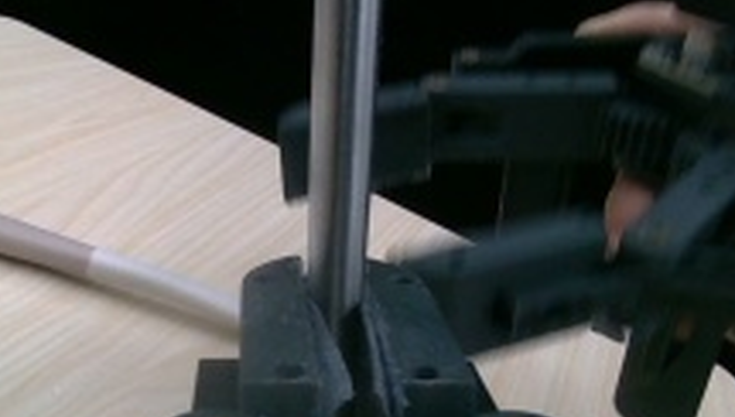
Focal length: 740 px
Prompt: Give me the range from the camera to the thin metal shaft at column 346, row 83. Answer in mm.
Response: I'd say 89 millimeters.

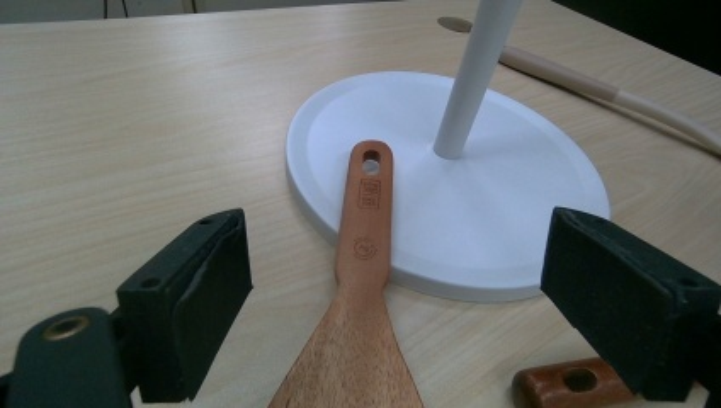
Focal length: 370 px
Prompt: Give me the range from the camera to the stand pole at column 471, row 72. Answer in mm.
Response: I'd say 198 millimeters.

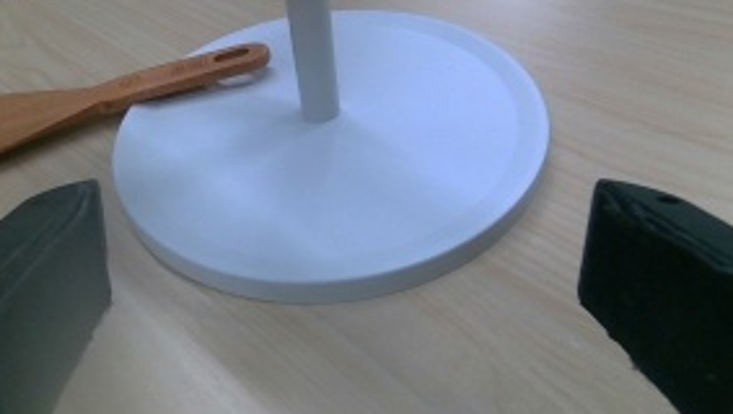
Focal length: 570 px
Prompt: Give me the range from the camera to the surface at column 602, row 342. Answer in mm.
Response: I'd say 197 millimeters.

